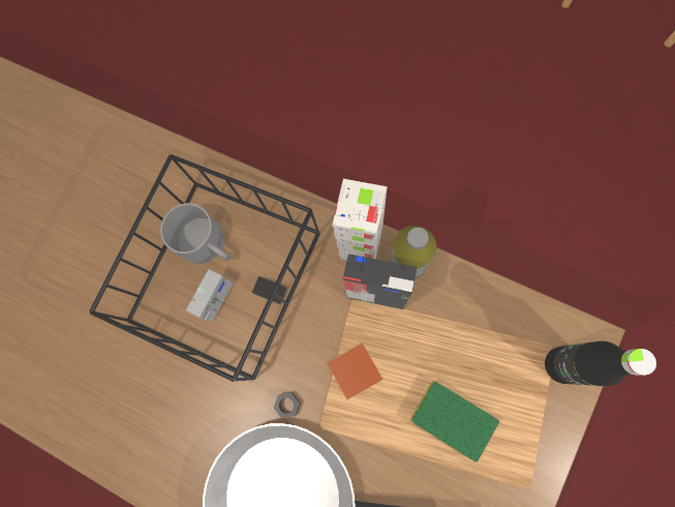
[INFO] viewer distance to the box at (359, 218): 0.669 m
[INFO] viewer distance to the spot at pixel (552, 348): 0.808 m
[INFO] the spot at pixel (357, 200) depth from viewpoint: 0.676 m
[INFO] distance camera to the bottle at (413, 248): 0.715 m
